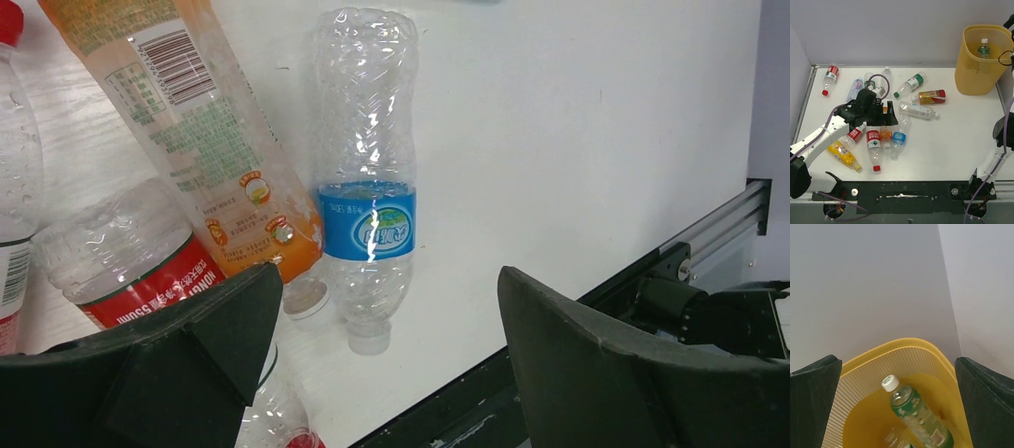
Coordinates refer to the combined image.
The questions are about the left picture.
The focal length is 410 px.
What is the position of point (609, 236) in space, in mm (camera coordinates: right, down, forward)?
(240, 9, 462)

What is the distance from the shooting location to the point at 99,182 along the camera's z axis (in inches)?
8.83

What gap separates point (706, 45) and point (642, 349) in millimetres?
546

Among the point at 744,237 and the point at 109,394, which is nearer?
the point at 109,394

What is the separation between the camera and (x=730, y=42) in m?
0.48

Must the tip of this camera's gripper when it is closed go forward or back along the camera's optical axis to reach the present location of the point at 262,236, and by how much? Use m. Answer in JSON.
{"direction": "forward", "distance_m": 0.061}

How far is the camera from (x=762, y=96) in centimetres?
55.7

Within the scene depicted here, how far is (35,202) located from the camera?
18.6 centimetres

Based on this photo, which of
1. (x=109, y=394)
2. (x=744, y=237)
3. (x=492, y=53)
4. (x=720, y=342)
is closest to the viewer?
(x=109, y=394)

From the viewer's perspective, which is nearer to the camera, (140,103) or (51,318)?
(140,103)

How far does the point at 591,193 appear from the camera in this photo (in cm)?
42.7

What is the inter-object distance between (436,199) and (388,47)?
123 mm

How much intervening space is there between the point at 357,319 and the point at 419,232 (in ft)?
0.30

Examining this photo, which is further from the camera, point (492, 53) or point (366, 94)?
point (492, 53)

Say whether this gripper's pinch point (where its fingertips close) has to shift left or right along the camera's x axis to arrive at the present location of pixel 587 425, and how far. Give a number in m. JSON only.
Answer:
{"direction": "right", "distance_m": 0.041}

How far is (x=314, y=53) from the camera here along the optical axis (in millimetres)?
262

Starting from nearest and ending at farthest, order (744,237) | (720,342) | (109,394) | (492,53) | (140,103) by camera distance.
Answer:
(109,394) → (140,103) → (492,53) → (720,342) → (744,237)

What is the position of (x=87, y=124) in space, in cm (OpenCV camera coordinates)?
(-16.9, -5.6, 21.6)

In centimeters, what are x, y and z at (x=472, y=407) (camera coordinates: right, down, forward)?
(7.5, 18.7, 42.2)

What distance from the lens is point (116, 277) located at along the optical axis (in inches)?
7.50

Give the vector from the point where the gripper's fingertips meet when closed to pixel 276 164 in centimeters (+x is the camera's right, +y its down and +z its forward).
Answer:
(-6.2, -5.1, 7.0)

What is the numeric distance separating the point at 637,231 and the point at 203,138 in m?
0.48

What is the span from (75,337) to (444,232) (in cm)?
26.2

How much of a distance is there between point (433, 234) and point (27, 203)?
0.837 feet

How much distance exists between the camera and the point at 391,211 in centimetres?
24.9

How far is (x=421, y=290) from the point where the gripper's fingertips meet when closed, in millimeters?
207

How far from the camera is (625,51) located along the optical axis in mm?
399
